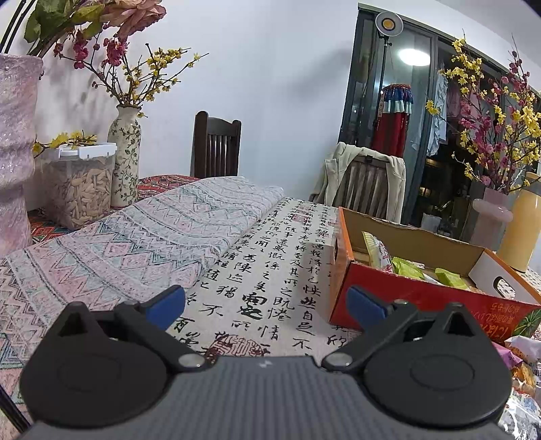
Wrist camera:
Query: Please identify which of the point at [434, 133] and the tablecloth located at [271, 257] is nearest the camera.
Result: the tablecloth located at [271, 257]
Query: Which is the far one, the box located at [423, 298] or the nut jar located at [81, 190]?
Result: the nut jar
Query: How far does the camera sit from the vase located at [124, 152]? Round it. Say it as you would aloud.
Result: forty centimetres
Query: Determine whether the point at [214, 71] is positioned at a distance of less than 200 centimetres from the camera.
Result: yes
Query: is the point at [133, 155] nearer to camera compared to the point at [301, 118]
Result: yes
